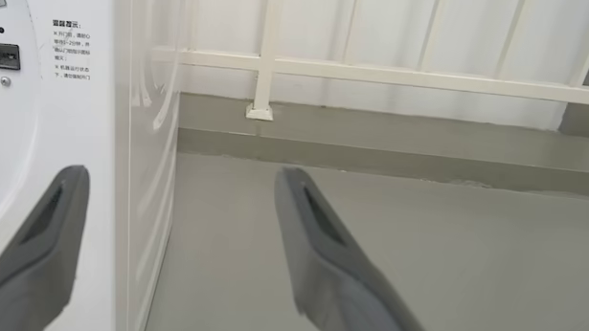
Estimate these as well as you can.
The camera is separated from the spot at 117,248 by 16.5 inches.
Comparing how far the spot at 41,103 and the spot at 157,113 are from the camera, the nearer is the spot at 41,103.
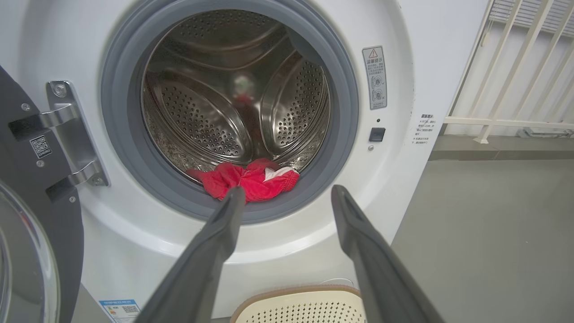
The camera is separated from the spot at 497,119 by 53.7 inches.
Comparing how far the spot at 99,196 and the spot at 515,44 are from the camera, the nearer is the spot at 99,196.
